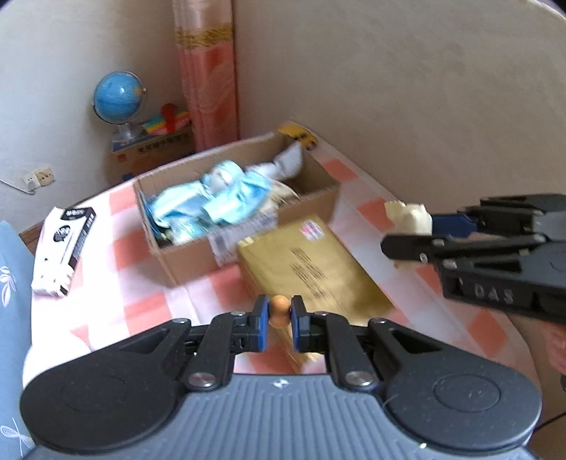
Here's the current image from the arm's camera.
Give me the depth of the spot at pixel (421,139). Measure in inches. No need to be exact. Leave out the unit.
13
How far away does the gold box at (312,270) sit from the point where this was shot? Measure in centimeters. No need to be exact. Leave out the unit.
23
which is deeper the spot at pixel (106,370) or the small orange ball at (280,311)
small orange ball at (280,311)
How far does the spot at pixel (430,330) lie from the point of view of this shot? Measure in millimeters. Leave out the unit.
250
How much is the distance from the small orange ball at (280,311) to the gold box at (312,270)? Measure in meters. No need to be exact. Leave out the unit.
0.11
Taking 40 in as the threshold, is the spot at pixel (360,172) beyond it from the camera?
No
